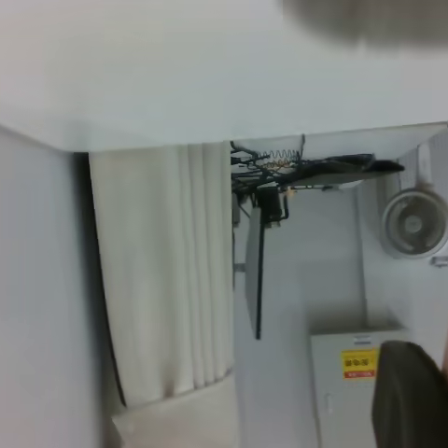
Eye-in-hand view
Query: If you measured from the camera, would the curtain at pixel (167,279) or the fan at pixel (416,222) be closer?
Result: The curtain.
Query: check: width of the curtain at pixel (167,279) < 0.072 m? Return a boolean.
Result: False
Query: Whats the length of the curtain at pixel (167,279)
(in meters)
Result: 0.32 m.
